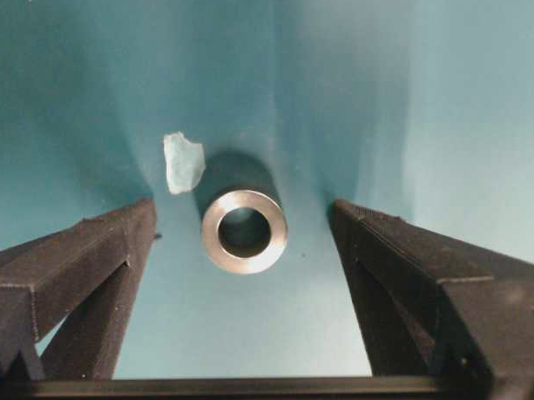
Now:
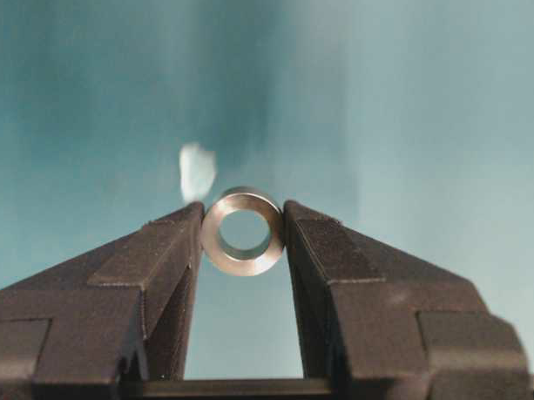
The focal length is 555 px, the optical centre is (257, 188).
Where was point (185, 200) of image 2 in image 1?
[171, 196]
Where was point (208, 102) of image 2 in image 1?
[194, 85]
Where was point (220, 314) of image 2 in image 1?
[213, 314]
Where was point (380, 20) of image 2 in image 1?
out of view
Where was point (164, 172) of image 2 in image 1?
[146, 164]
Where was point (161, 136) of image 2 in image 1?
[141, 124]
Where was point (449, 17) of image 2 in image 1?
out of view
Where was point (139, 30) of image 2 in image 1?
out of view
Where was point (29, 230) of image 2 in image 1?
out of view
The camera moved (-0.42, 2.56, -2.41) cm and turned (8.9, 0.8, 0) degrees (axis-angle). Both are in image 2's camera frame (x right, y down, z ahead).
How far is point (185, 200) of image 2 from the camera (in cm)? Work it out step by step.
Same point in image 1: (171, 196)
Lens distortion: small
Without the rotation = (171, 196) rotated by (-8.9, -0.8, 0) degrees = (162, 283)
Parallax in y = 283 - 200 = 83 px
Pixels from centre = 283 - 188 = 95 px
Depth = (focal length * move down - pixels from centre * move ahead) / parallax = (555 * 2.56 - 95 * (-2.41)) / 83 = (1420.8 - (-228.95)) / 83 = 1649.75 / 83 = 19.9 cm
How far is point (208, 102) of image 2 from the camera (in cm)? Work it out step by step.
Same point in image 1: (194, 85)
Lens distortion: small
Without the rotation = (194, 85) rotated by (-8.9, -0.8, 0) degrees = (187, 172)
Parallax in y = 172 - 102 = 70 px
Pixels from centre = 172 - 188 = -16 px
Depth = (focal length * move down - pixels from centre * move ahead) / parallax = (555 * 2.56 - (-16) * (-2.41)) / 70 = (1420.8 - 38.56) / 70 = 1382.24 / 70 = 19.7 cm
